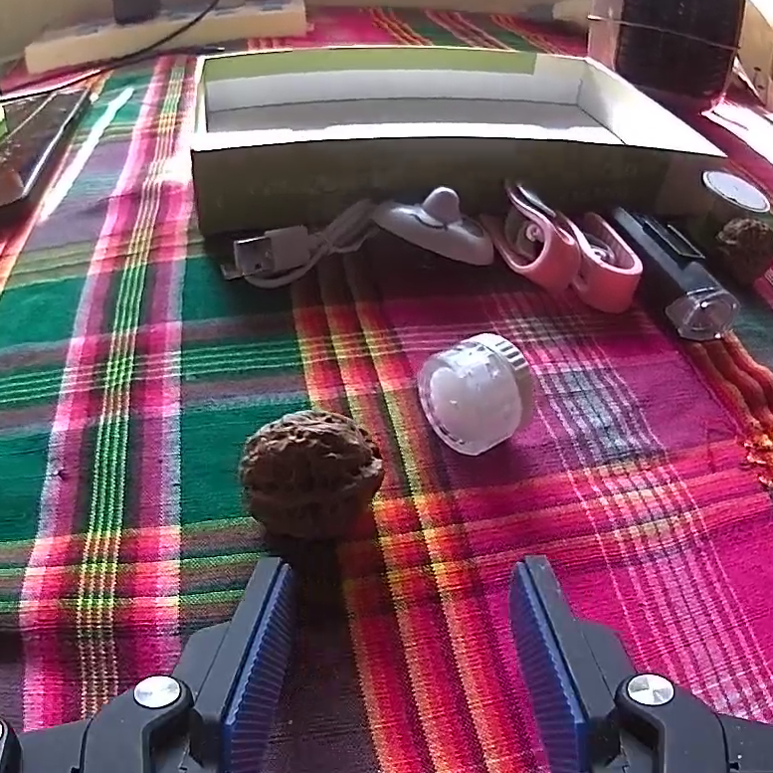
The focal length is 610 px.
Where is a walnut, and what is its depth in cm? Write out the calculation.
Position in the image: (306, 471)
Edge pixels: (239, 474), (382, 474)
Size in pixels = 382 − 239 = 143 px
True size ≈ 3.1 cm
Distance from the camera = focal length × true size ÷ size in pixels = 610 × 3.1 ÷ 143 = 13.2 cm
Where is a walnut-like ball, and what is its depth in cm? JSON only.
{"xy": [743, 246], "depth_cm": 22.1}
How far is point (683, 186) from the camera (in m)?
0.25
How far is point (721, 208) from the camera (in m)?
0.23
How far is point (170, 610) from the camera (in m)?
0.12
